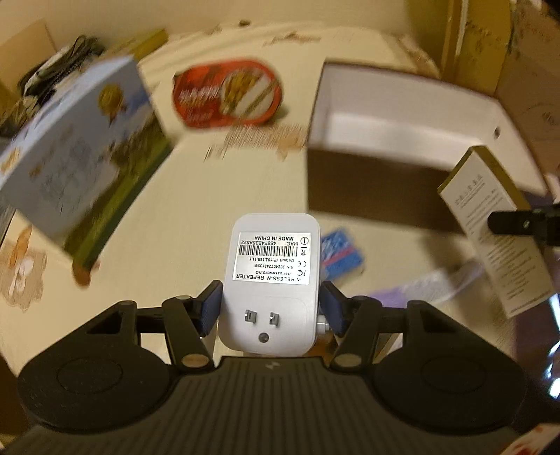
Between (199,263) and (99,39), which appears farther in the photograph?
(99,39)

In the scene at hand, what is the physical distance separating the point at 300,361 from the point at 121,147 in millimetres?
397

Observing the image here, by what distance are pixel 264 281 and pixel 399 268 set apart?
8.89 inches

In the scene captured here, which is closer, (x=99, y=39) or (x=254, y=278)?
(x=254, y=278)

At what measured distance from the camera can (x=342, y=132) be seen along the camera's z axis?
1.423 feet

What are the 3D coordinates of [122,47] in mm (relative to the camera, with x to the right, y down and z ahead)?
(-698, -818, 854)

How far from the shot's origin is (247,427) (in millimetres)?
39

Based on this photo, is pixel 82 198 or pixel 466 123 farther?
pixel 466 123

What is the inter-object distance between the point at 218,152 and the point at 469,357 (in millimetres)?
444

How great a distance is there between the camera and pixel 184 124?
0.501m

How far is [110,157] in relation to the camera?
0.324m

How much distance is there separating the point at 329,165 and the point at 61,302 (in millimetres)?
440

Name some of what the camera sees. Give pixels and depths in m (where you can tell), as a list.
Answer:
- white wireless repeater plug (273,276): 0.136 m
- gold carton (505,262)
- cream table (210,196): 0.383 m
- small blue packet (341,255): 0.276 m
- red instant-noodle bowl (227,92): 0.429 m

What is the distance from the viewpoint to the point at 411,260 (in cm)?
29.6

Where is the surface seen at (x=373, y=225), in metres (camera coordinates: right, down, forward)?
(0.134, 0.004, 0.328)

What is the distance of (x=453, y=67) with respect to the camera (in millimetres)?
520

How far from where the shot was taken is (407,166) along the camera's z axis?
0.757 feet

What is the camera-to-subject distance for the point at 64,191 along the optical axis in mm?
261
